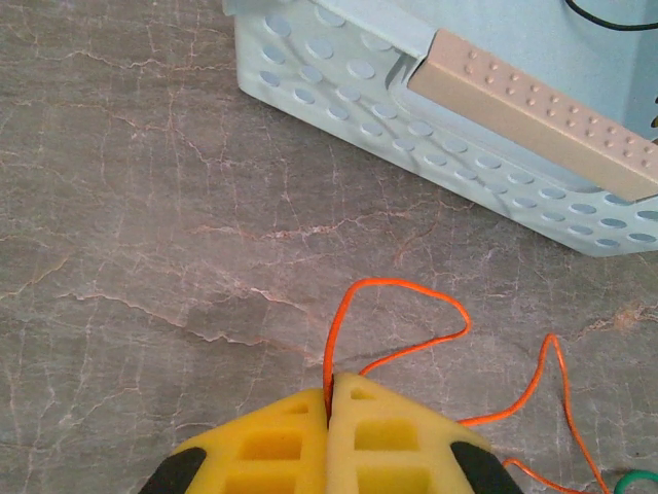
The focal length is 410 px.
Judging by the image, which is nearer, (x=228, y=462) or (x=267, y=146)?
(x=228, y=462)

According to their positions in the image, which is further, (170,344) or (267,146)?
(267,146)

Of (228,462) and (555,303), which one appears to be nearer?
(228,462)

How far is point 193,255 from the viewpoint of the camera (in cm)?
16.0

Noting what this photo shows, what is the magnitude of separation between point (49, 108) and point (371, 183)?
5.29 inches

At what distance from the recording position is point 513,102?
0.103 meters

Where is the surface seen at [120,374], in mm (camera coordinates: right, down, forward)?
(-74, 46, 147)

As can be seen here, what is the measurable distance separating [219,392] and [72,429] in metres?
0.051

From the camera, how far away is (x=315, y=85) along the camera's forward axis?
5.75 inches

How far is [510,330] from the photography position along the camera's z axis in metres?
0.186

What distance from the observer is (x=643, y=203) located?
139mm

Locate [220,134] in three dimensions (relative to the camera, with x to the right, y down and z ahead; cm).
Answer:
(-4.4, -4.8, 17.1)

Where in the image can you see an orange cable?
(393, 281)

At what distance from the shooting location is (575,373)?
190 mm

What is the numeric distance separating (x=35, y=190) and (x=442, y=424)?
162 mm

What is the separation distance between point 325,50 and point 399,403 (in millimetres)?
103

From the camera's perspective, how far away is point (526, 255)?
19.5 cm

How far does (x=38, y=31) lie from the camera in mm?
162
